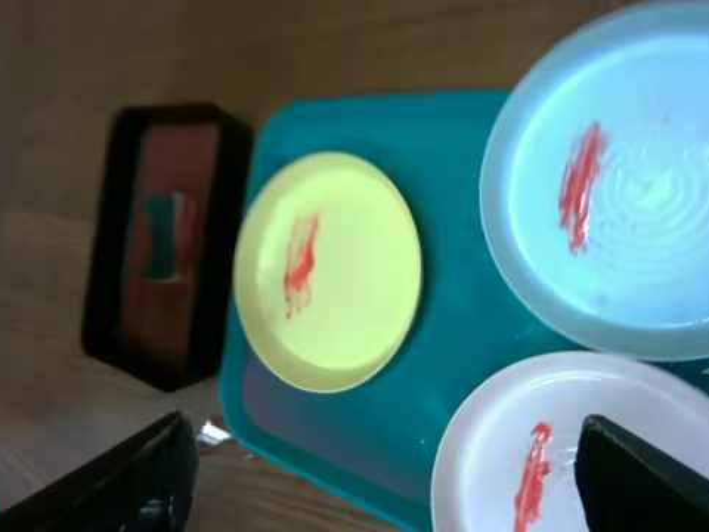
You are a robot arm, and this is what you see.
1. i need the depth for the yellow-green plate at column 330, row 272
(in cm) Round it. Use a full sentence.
From where the picture was taken, the yellow-green plate at column 330, row 272 is about 39 cm away.
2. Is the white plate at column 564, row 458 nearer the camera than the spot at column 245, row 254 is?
Yes
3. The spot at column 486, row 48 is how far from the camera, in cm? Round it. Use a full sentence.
Looking through the camera, the spot at column 486, row 48 is about 33 cm away.
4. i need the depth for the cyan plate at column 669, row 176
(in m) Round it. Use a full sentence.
From where the picture was taken, the cyan plate at column 669, row 176 is about 0.25 m away.
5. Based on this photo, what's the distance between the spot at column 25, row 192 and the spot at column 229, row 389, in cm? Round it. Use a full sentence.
The segment joining the spot at column 25, row 192 and the spot at column 229, row 389 has a length of 54 cm.
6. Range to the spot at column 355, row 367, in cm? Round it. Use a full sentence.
From where the picture was taken, the spot at column 355, row 367 is about 37 cm away.
